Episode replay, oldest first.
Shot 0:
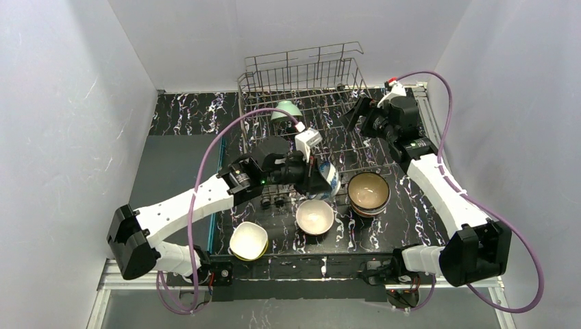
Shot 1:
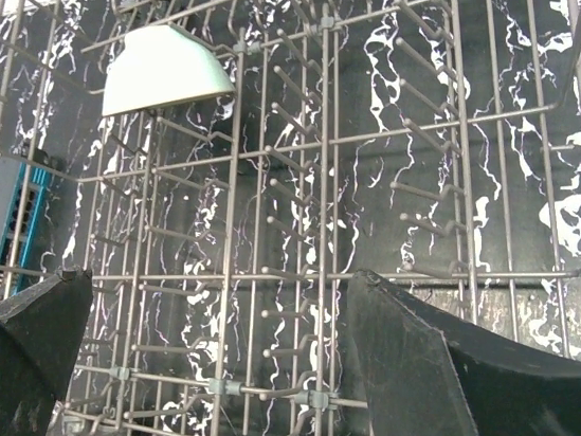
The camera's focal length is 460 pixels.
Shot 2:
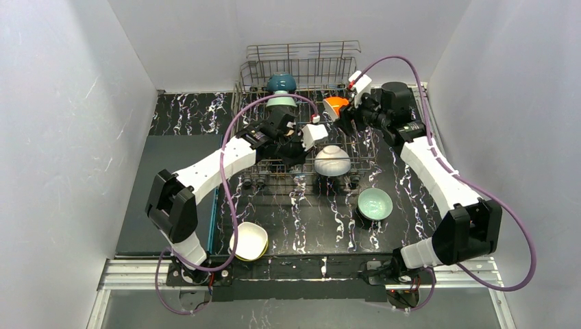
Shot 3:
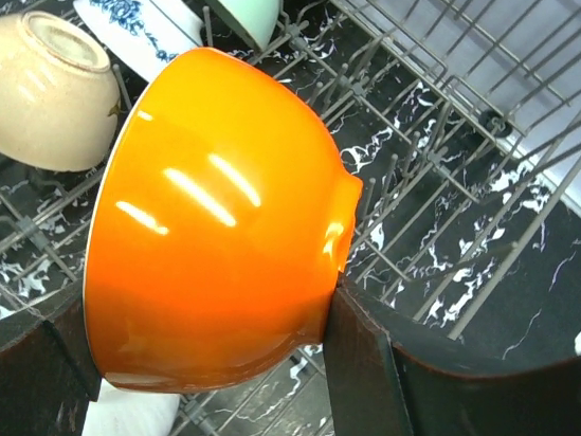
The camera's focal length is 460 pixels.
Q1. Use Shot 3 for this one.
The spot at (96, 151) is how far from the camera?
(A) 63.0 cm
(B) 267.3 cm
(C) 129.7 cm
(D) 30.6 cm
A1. (D) 30.6 cm

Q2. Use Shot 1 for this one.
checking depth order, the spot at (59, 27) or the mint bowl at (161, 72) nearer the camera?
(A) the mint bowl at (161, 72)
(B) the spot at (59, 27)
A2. (A) the mint bowl at (161, 72)

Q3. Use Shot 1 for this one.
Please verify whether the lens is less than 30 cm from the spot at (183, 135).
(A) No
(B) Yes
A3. (A) No

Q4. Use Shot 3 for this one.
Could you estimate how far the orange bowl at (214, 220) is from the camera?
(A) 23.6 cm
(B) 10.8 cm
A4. (B) 10.8 cm

